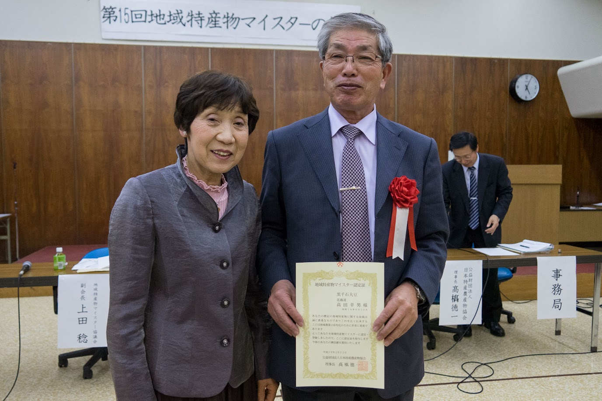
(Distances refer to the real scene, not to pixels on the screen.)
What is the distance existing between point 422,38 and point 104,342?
5894mm

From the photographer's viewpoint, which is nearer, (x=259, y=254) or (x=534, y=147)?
(x=259, y=254)

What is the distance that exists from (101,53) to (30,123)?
4.13ft

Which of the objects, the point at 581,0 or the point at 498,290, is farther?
the point at 581,0

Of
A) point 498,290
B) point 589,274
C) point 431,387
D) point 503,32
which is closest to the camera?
point 431,387

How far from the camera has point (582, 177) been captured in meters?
7.36

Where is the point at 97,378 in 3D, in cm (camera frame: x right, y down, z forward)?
(-133, 117, 304)

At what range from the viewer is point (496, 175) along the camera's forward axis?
414cm

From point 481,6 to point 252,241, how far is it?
6.96m

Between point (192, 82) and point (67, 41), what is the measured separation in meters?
5.71

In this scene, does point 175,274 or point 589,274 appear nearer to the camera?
point 175,274

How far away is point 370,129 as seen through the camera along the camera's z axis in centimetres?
131

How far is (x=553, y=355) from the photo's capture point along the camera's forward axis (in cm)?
338

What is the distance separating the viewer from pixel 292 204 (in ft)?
4.14

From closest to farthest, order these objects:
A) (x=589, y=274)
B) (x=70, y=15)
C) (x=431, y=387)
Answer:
(x=431, y=387) < (x=589, y=274) < (x=70, y=15)

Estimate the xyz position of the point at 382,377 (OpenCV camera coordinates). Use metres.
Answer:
(0.20, 0.43, 1.14)

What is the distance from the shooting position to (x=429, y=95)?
22.2 ft

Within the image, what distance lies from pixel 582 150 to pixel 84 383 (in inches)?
296

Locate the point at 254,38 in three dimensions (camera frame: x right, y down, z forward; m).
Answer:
(-0.63, -2.19, 6.29)

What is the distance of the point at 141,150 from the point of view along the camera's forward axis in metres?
6.15

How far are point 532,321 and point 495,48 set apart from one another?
14.7 ft

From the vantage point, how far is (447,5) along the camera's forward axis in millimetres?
6770

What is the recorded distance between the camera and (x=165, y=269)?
1.13 m
